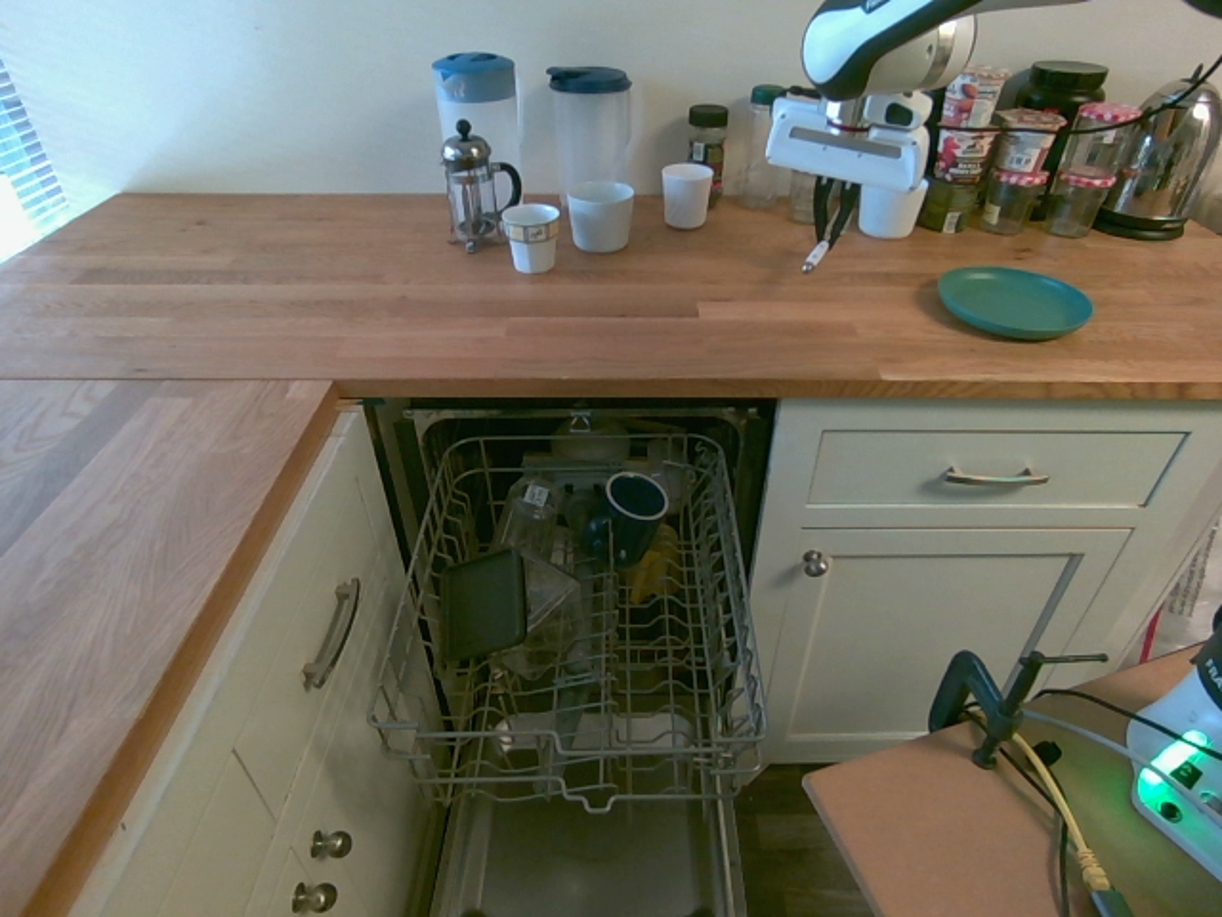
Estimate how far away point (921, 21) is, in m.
0.66
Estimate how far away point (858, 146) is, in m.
0.93
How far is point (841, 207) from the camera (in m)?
0.99
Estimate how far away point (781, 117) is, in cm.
95.3
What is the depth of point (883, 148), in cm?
91.9
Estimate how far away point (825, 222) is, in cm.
101.4
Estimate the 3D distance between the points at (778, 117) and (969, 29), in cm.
24.6
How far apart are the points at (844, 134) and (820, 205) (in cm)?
9.6
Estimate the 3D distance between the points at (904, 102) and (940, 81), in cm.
7.7
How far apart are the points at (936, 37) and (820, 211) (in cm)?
27.4
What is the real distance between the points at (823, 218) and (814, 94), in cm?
15.4
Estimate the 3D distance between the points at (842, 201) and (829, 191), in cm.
2.1
